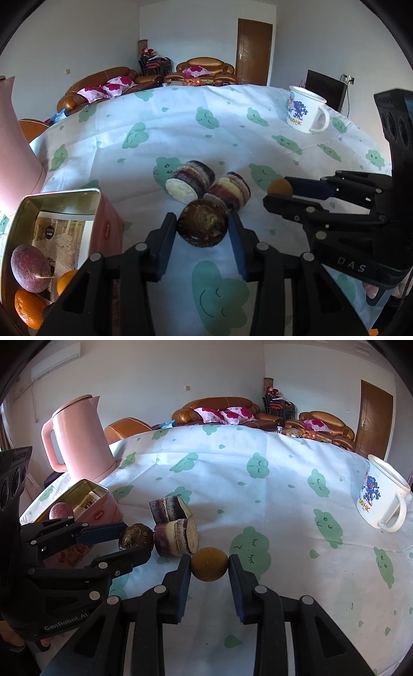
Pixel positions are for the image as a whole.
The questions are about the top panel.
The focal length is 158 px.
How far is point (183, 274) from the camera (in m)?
0.113
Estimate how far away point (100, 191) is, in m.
0.115
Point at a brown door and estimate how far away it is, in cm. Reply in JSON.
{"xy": [254, 52], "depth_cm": 289.1}
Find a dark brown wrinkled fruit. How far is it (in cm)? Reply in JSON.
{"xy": [202, 226], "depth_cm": 10.9}
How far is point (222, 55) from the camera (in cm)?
308.0
